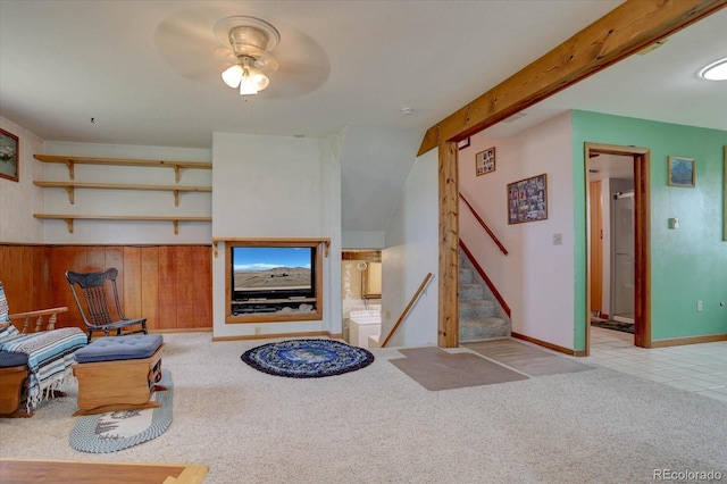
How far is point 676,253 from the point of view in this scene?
4.60 meters

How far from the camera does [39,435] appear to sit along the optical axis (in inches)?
92.8

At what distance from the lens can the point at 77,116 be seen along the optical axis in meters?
4.13

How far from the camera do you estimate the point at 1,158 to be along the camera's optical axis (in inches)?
165

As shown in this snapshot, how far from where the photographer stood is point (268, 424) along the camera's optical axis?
2482mm

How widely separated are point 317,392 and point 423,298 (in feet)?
7.85

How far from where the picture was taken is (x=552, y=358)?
156 inches

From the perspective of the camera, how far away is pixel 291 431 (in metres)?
2.39

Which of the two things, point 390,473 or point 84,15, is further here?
point 84,15

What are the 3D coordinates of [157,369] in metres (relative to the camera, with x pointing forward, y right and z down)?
(3.07, -1.63, 1.01)

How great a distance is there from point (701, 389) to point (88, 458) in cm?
432

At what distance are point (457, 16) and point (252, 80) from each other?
55.9 inches

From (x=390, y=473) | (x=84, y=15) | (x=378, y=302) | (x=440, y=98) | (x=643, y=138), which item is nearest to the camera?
(x=390, y=473)

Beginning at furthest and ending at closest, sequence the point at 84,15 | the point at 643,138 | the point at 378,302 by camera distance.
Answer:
the point at 378,302 > the point at 643,138 > the point at 84,15

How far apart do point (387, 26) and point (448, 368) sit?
2.88 metres

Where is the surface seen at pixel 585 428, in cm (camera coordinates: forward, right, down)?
(240, 137, 115)

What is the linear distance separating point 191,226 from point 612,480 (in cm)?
532

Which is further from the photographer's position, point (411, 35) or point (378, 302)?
point (378, 302)

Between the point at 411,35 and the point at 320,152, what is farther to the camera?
the point at 320,152

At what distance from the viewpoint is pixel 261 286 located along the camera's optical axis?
5.16 m

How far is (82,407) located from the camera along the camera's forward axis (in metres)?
2.63

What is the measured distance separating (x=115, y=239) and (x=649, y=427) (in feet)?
19.6

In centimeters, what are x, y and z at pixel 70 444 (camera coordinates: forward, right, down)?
(223, -168, 116)
